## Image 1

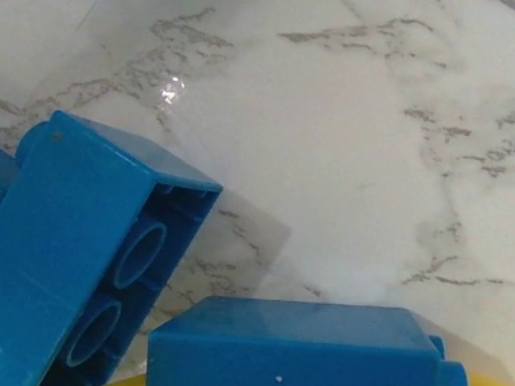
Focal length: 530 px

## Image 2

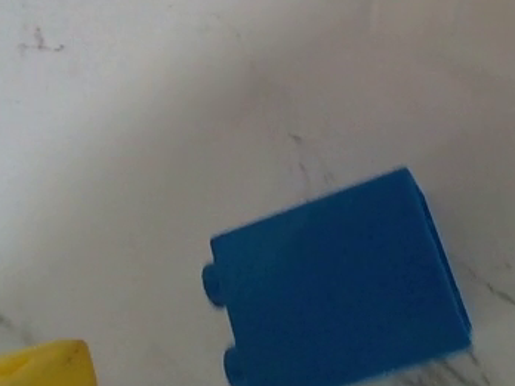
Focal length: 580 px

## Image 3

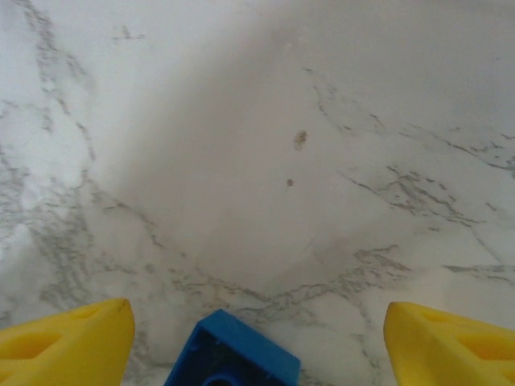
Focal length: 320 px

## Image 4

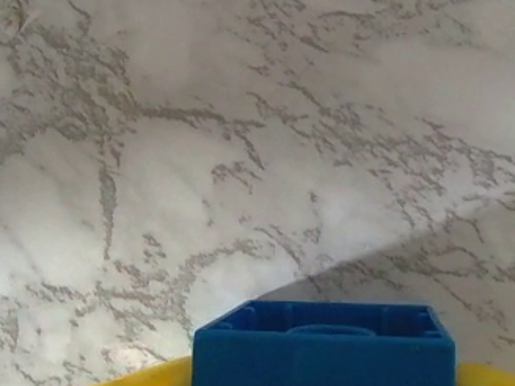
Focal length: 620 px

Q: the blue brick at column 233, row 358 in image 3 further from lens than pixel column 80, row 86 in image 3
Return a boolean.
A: False
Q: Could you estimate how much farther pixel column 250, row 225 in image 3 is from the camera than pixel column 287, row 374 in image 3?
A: 31 mm.
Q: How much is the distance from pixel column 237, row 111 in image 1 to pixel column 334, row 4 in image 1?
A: 28 mm.
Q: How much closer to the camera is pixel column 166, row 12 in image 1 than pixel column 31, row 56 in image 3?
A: 38 mm.
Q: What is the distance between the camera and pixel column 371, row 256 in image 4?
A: 105 mm.
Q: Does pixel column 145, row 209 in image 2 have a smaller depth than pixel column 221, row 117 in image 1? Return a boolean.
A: False
